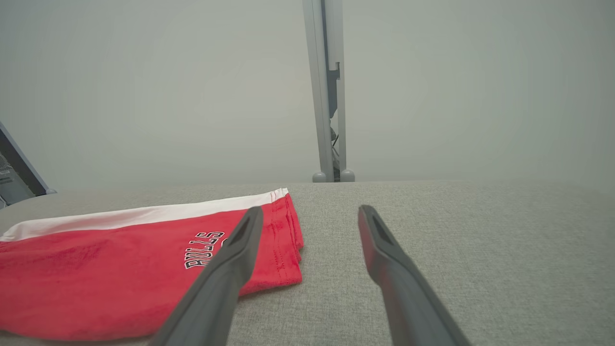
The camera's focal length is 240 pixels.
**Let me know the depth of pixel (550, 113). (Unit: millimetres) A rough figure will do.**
491 mm

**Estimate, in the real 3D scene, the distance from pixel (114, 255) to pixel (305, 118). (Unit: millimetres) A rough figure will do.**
472 mm

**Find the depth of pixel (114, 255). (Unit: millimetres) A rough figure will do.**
215 mm

